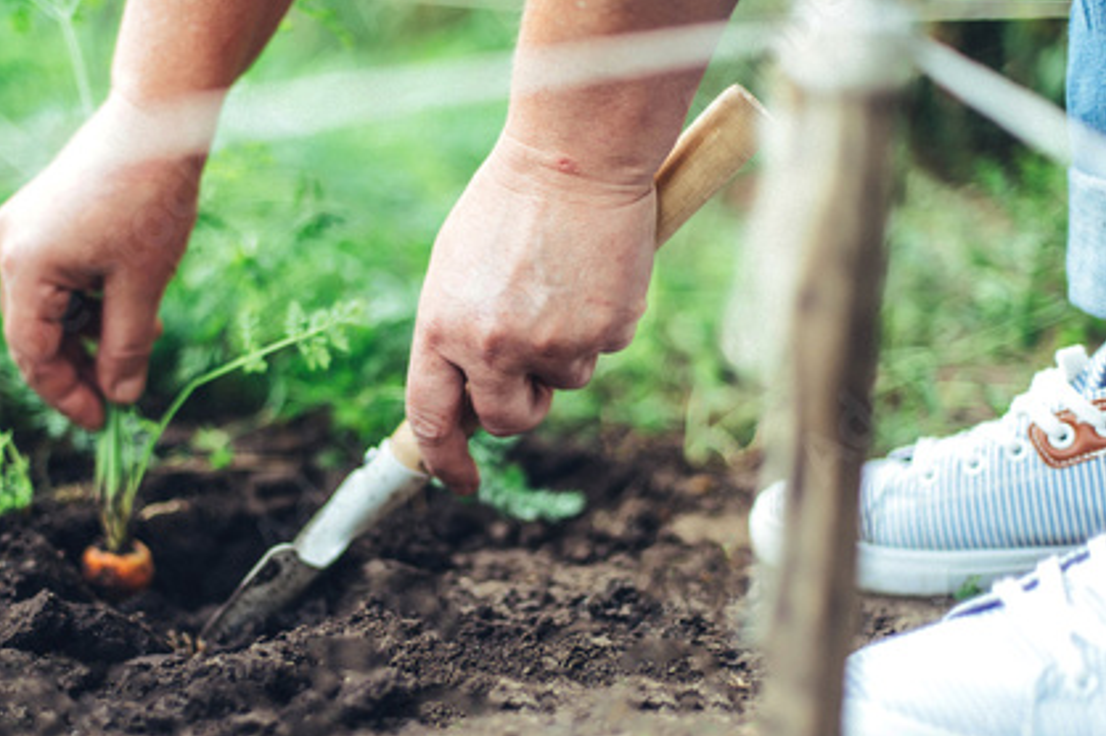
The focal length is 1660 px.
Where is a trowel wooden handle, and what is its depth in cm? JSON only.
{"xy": [673, 189], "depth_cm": 62.7}
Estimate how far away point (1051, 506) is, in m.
0.686
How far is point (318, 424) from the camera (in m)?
0.876
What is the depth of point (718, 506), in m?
0.812
